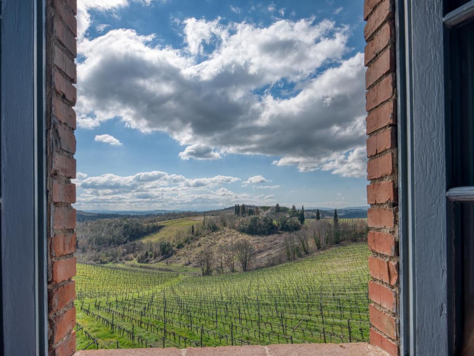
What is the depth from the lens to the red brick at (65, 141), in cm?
97.0
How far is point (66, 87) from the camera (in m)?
0.961
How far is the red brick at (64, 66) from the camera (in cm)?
96.8
